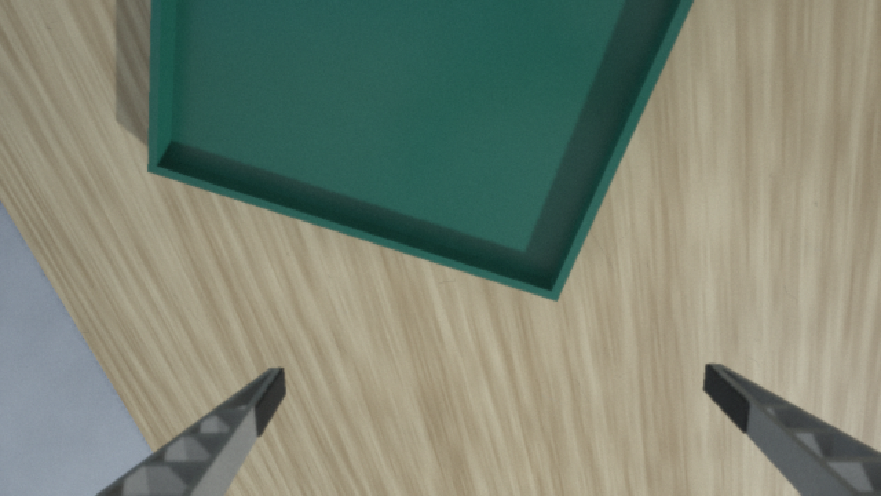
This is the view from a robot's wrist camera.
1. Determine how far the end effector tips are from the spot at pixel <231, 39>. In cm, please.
The gap is 14.5 cm.
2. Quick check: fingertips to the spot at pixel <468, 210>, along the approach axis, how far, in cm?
About 7.4 cm, forward only.
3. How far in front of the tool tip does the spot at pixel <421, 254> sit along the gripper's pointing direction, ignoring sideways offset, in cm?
Still 7.1 cm.
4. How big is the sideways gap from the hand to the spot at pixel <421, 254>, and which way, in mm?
I'd say 22 mm left.
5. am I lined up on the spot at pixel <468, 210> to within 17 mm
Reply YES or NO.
NO
